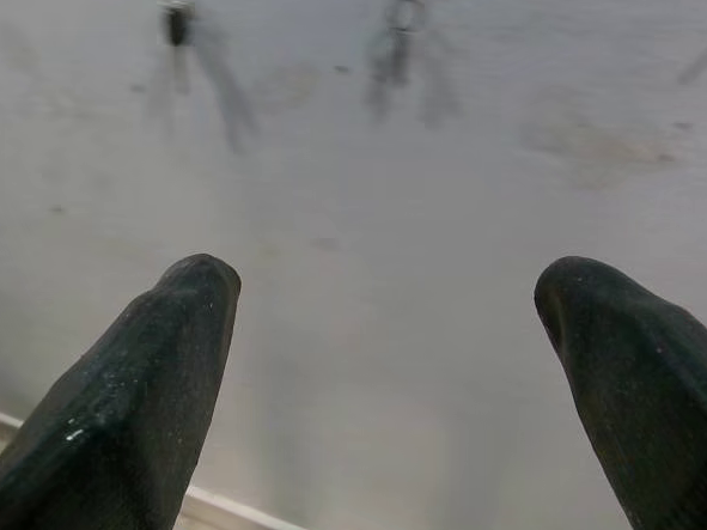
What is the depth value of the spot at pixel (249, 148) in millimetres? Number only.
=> 490
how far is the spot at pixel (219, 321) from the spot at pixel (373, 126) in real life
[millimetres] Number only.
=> 366
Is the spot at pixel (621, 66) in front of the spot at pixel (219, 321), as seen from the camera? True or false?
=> False
